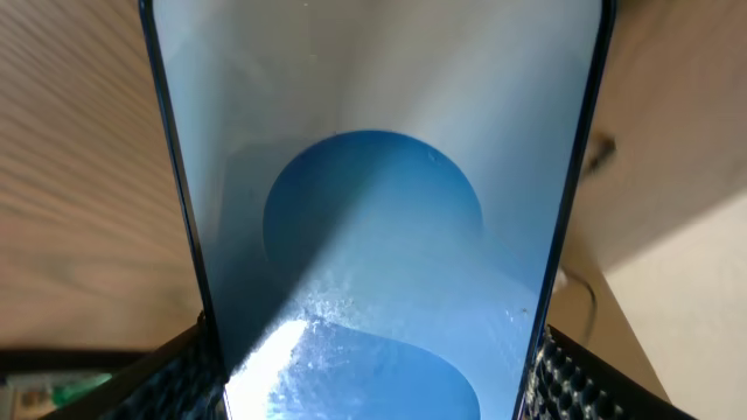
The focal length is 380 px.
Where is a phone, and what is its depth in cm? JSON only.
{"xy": [377, 121], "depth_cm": 6.6}
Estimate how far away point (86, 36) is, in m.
0.09
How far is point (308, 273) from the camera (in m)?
0.08
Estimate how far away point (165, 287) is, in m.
0.27
